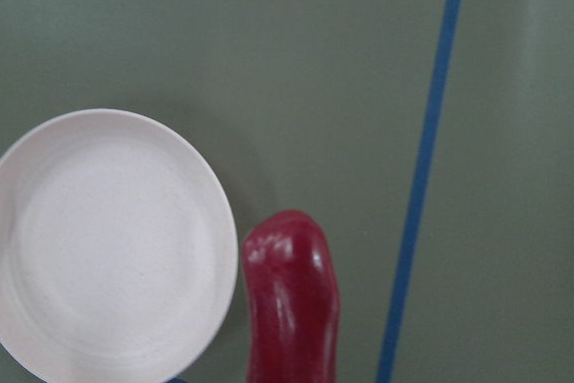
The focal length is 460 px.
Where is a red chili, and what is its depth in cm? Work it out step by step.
Pixel: (292, 289)
Endpoints: (249, 311), (338, 309)
Apparent size = sqrt((338 - 249)**2 + (311 - 309)**2) = 89 px
True size ~ 2.7 cm
Depth = focal length * true size / apparent size = 460 * 2.7 / 89 = 14.0 cm
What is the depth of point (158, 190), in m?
0.339
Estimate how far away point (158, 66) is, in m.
0.356
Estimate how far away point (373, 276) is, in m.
0.321
